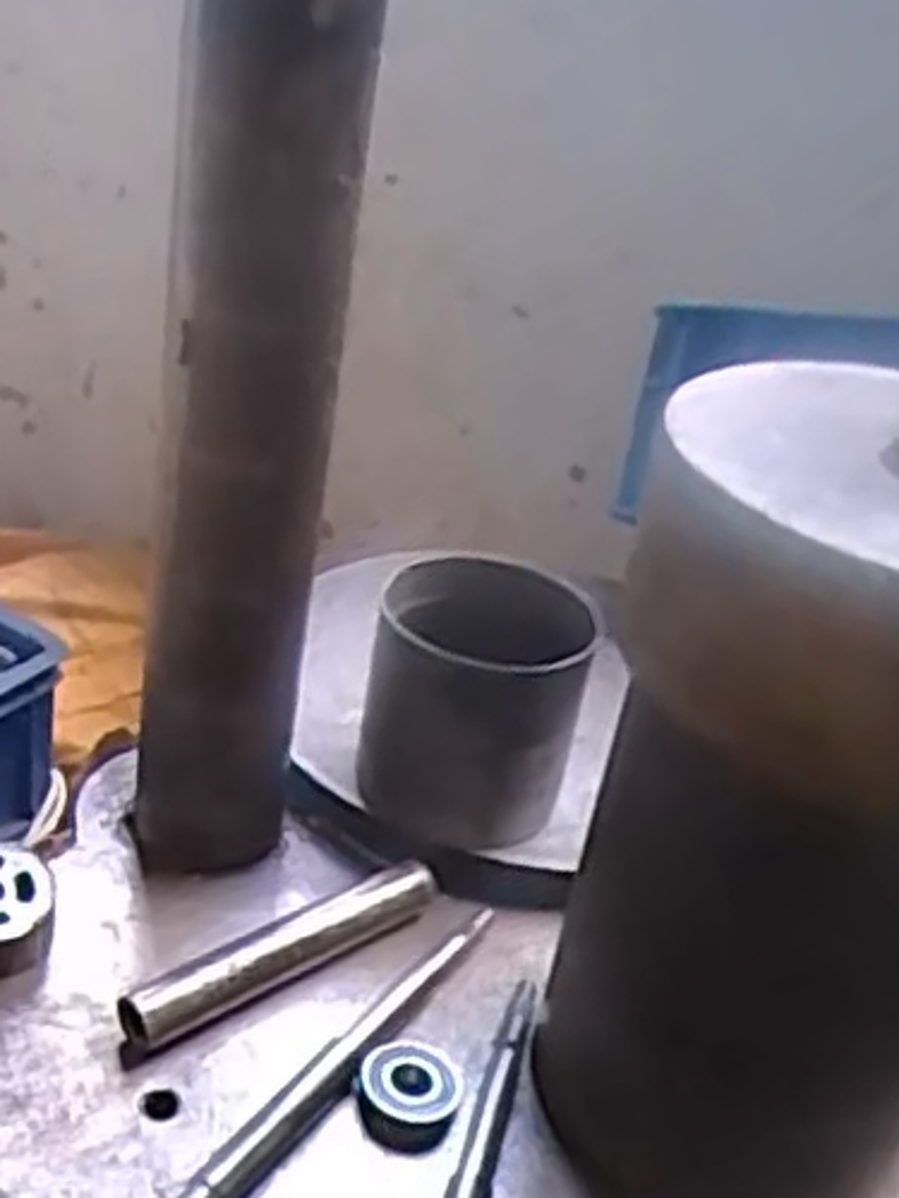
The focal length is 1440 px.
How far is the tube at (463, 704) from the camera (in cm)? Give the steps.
Opposite edges: (478, 555), (478, 851)
Real size ≈ 12.6 cm
Size in pixels = 851 − 555 = 296 px
Depth = focal length × real size ÷ size in pixels = 1440 × 12.6 ÷ 296 = 61.3 cm
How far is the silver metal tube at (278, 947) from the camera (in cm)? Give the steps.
Opposite edges: (120, 1031), (433, 874)
Real size ≈ 13.3 cm
Size in pixels = √((433 − 120)² + (1031 − 874)²) = 350 px
Depth = focal length × real size ÷ size in pixels = 1440 × 13.3 ÷ 350 = 54.7 cm
